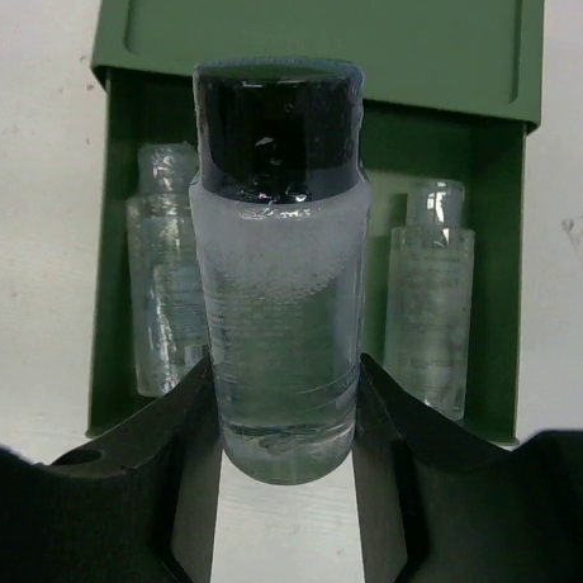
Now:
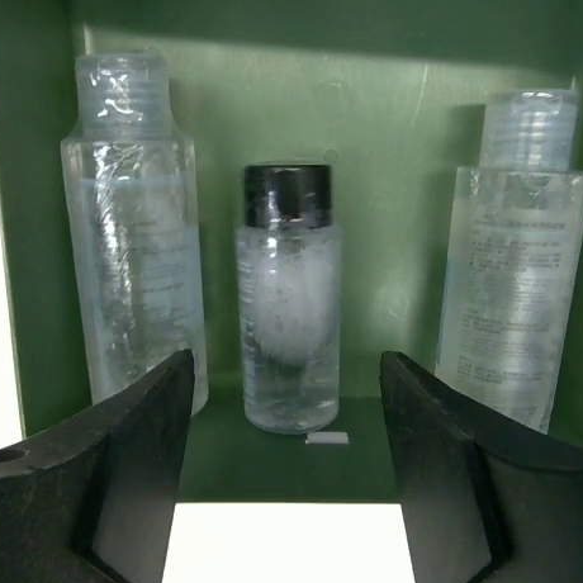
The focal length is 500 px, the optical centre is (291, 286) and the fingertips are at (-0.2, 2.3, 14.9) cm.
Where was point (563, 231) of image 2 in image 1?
[459, 263]
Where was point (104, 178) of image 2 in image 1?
[152, 221]
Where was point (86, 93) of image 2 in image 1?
[145, 169]
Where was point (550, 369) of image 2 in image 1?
[459, 357]
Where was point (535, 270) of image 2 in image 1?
[443, 288]
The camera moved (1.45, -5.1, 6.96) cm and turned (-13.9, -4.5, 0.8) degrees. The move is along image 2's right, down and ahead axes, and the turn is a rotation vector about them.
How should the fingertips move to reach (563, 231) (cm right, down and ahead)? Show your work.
In image 1: (459, 263)
Lens distortion: small
With the camera's turn undone = (459, 263) rotated by (13.9, 4.5, -0.8) degrees = (511, 132)
Shift in y = 132 - 231 = -99 px
Pixels from centre = 132 - 286 = -154 px
Depth = (focal length * move down - pixels from centre * move ahead) / shift = (500 * (-5.1) - (-154) * 6.96) / (-99) = (-2550 - (-1071.84)) / (-99) = -1478.16 / (-99) = 14.9 cm
Right of the camera = (x - centre x) * depth / focal length = (563 - 291) * 14.9 / 500 = 8.1 cm
Down from the camera = (y - centre y) * depth / focal length = (231 - 286) * 14.9 / 500 = -1.6 cm
From the fingertips = (right, down, depth) - fingertips = (8.1, -1.6, 14.9) - (-0.2, 2.3, 14.9) = (8.3, -3.9, 0.0) cm
Would closing now pinch that exact spot? no
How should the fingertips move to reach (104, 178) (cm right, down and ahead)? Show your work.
In image 1: (152, 221)
Lens distortion: small
With the camera's turn undone = (152, 221) rotated by (13.9, 4.5, -0.8) degrees = (185, 95)
Shift in y = 95 - 178 = -83 px
Pixels from centre = 95 - 286 = -191 px
Depth = (focal length * move down - pixels from centre * move ahead) / shift = (500 * (-5.1) - (-191) * 6.96) / (-83) = (-2550 - (-1329.36)) / (-83) = -1220.64 / (-83) = 14.7 cm
Right of the camera = (x - centre x) * depth / focal length = (104 - 291) * 14.7 / 500 = -5.5 cm
Down from the camera = (y - centre y) * depth / focal length = (178 - 286) * 14.7 / 500 = -3.2 cm
From the fingertips = (right, down, depth) - fingertips = (-5.5, -3.2, 14.7) - (-0.2, 2.3, 14.9) = (-5.3, -5.5, -0.2) cm
Would closing now pinch that exact spot? no
